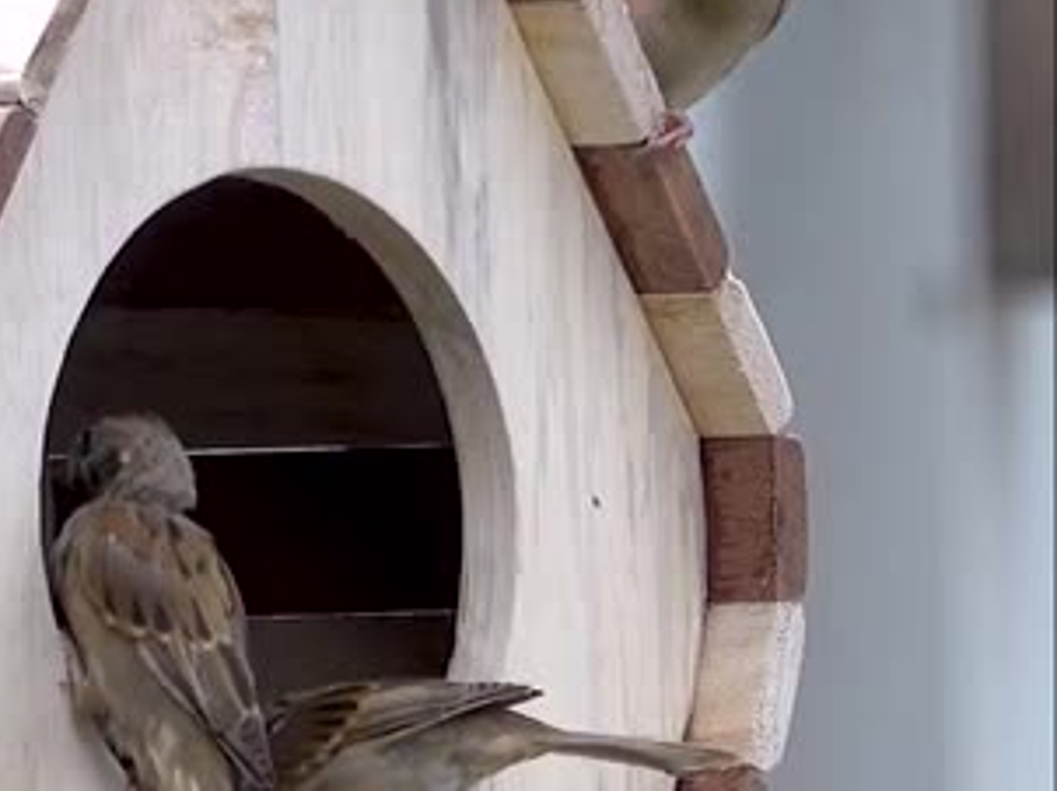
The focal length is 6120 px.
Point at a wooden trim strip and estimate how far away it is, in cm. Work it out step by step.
Pixel: (747, 680)
Edge pixels: (736, 754), (761, 607)
Span in pixels = √((761 - 736)² + (754 - 607)²) = 149 px
True span ≈ 4.0 cm
Distance from the camera = focal length · true span / span in pixels = 6120 · 4.0 / 149 = 164.3 cm
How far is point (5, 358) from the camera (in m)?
1.301
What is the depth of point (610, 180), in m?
1.581
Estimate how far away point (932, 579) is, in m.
2.328
